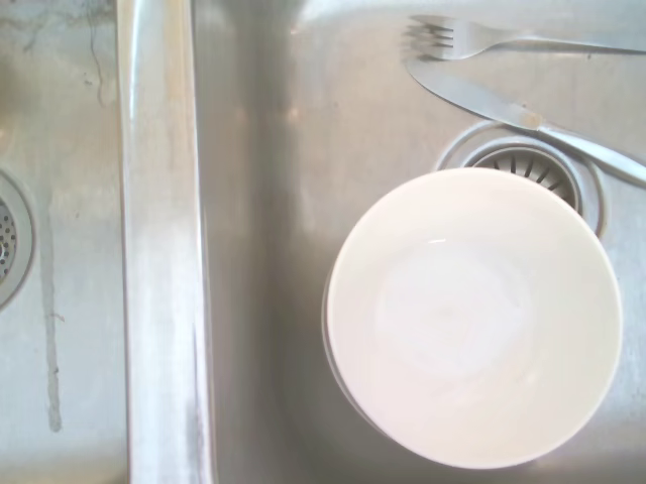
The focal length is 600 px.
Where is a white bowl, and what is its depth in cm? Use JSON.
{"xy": [472, 318], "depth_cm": 33.5}
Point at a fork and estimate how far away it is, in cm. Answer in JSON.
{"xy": [474, 37], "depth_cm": 41.9}
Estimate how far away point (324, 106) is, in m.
0.414
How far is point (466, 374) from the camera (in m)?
0.330
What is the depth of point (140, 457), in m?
0.210
